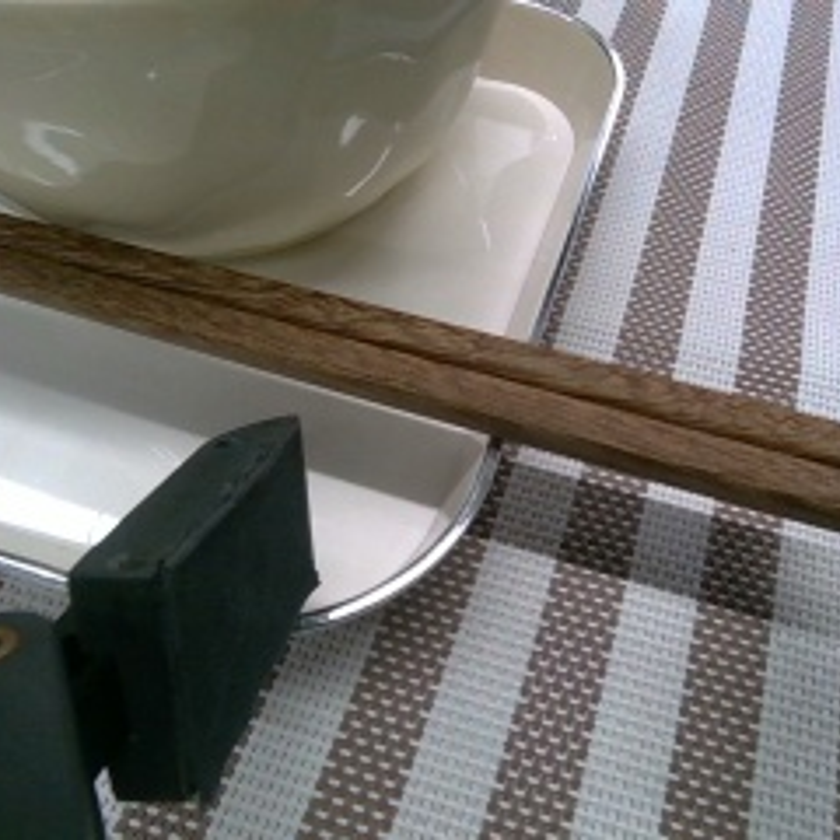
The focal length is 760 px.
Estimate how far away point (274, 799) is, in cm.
9.9
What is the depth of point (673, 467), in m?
0.102
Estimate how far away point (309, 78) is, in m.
0.099
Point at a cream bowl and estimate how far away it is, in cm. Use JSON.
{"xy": [194, 127], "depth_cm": 9.9}
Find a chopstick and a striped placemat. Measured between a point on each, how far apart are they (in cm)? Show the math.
Chopstick: pixel (85, 274), depth ≈ 11.8 cm
Striped placemat: pixel (642, 673), depth ≈ 11.0 cm
Gap in the image plane ≈ 10.4 cm
Depth gap = 11.8 − 11.0 = 0.8 cm
Total distance = √(gap in the image plane² + depth gap²) = √(10.4² + 0.8²) = 10.4 cm
